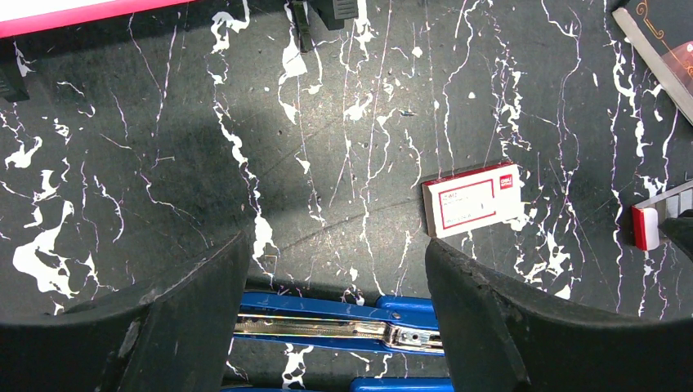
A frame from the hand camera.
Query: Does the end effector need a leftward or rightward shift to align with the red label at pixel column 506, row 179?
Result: right
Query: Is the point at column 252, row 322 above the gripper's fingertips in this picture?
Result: no
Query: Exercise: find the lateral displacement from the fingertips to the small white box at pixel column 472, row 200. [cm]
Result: right 9.3 cm
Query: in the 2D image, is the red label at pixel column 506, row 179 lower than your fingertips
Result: no
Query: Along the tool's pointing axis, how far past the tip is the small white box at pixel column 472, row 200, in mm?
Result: 72 mm
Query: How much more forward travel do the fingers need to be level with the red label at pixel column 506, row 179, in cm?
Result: 8.6 cm
